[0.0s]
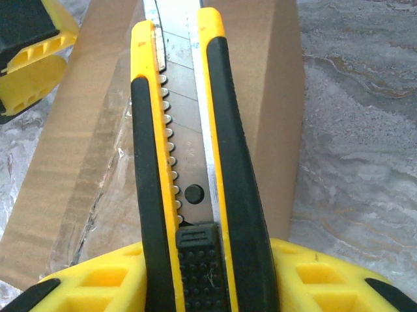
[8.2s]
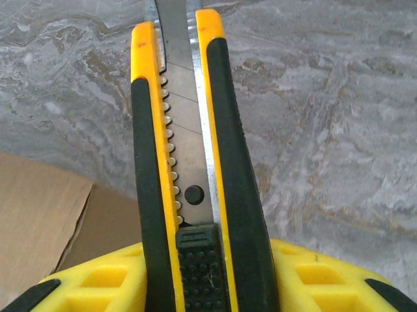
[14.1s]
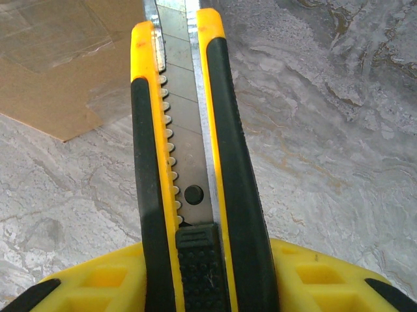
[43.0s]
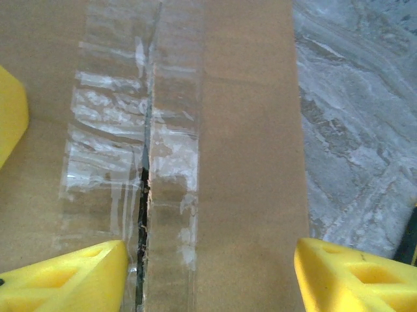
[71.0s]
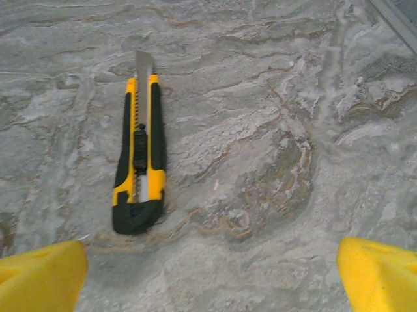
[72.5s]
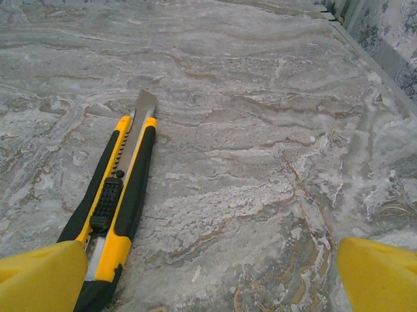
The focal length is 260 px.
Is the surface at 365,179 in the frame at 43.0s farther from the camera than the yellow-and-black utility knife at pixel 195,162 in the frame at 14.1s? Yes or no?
yes
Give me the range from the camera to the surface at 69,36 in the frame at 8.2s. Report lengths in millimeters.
381 mm
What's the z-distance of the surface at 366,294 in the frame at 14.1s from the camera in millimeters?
57 mm
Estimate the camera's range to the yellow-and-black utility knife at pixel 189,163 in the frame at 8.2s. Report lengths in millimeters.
75 mm
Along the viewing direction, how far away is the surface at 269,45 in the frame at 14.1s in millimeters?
253 mm
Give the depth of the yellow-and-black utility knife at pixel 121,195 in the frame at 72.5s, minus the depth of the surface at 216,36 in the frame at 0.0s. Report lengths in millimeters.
85 mm
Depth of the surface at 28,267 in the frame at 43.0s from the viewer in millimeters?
70 mm
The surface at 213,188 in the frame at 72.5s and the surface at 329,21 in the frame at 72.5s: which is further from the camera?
the surface at 329,21 in the frame at 72.5s
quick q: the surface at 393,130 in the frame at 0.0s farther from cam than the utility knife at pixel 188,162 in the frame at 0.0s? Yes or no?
yes
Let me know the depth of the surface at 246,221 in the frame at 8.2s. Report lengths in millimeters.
66 mm
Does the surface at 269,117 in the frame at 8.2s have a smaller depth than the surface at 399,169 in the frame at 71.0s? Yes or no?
no
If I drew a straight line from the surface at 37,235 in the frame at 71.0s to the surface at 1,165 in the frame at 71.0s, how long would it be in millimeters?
80 mm
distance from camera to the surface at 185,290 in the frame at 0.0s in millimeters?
67 mm
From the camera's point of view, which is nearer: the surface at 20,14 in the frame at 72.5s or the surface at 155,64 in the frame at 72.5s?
the surface at 155,64 in the frame at 72.5s
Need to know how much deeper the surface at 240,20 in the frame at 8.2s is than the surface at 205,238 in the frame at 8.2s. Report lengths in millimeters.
256 mm
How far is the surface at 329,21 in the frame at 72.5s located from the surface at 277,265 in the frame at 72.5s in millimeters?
340 mm
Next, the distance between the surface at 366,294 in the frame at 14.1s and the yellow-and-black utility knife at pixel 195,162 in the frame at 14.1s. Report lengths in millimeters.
53 mm
